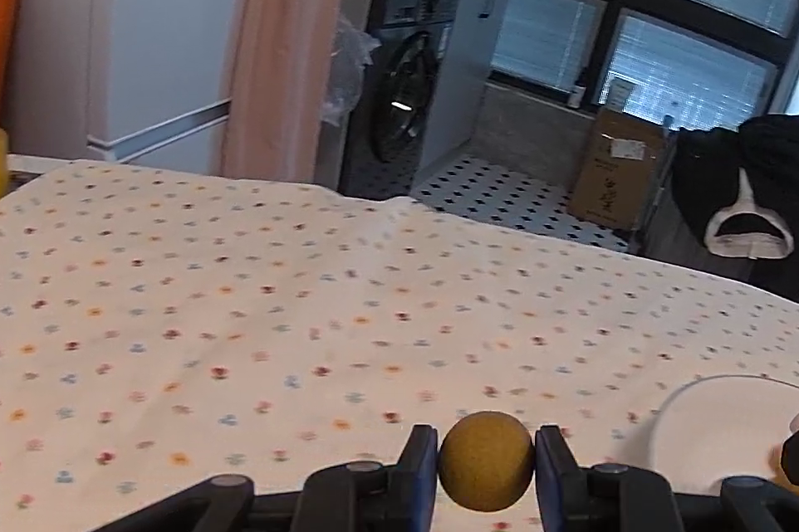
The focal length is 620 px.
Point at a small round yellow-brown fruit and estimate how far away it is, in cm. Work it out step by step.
Position in the image: (484, 475)
Edges: (483, 512), (489, 411)
Size in pixels = √((489 − 483)² + (512 − 411)²) = 101 px
Real size ≈ 2.4 cm
Depth = focal length × real size / size in pixels = 620 × 2.4 / 101 = 14.7 cm
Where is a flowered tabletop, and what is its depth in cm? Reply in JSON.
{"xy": [247, 321], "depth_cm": 32.1}
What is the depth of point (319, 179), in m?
1.560
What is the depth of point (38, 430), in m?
0.214
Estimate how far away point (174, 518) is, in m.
0.081
